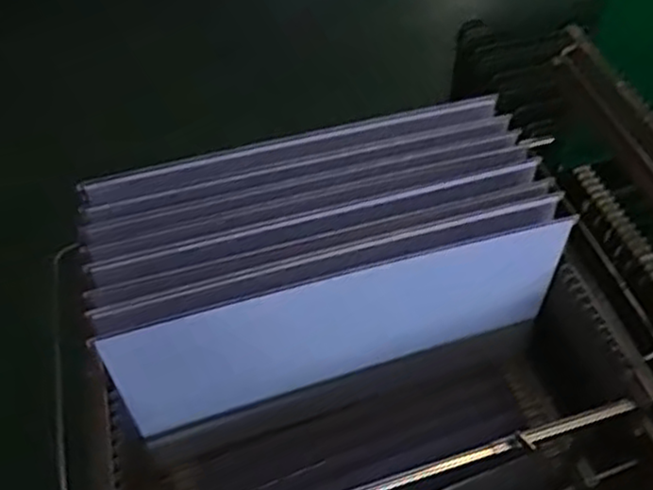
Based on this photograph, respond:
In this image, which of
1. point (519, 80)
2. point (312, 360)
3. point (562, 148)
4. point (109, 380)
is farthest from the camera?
point (519, 80)

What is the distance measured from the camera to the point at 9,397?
2.358 ft

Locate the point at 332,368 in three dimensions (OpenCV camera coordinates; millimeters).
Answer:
(8, 138, 830)

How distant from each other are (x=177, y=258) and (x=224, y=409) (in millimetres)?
202

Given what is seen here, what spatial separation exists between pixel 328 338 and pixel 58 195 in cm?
31.3

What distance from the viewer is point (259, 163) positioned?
0.778 meters

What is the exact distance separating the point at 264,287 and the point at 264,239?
53mm

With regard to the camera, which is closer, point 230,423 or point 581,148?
point 230,423

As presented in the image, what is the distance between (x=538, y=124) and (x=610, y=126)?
11.1 cm

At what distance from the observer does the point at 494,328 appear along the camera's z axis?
86.7 centimetres

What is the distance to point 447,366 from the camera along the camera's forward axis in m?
0.901

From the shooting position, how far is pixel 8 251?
68.6 cm

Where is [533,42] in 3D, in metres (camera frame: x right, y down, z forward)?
(0.322, -0.314, 1.104)

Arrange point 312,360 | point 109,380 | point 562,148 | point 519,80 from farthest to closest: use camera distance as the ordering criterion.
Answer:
point 519,80, point 562,148, point 312,360, point 109,380

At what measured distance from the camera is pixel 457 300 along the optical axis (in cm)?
80.2

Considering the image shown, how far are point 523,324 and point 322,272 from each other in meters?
0.308

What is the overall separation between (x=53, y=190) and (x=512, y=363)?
56.0cm

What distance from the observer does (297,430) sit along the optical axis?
2.981 ft

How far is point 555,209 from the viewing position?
2.497 feet

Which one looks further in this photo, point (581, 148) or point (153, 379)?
point (581, 148)

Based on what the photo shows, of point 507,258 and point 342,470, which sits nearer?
point 507,258

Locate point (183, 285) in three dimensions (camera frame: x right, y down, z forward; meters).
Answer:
(-0.130, 0.037, 0.692)

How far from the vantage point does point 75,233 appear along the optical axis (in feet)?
2.369
